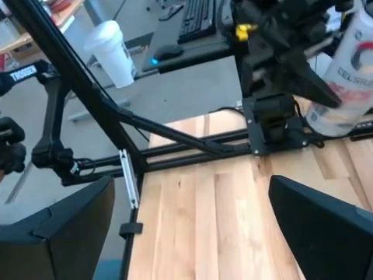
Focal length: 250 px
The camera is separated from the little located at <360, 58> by twenty-three centimetres.
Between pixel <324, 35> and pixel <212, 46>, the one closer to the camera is pixel <324, 35>.
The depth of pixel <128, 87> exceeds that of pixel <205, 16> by one hundred sixty-six centimetres.
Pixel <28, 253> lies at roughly five centimetres from the camera.
